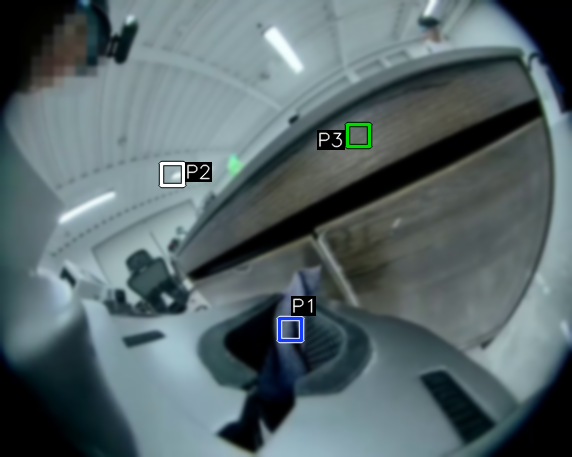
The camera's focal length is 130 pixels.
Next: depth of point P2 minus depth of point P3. 222.0 cm
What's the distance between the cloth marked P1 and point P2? 352.9 cm
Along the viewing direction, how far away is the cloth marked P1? 8.2 cm
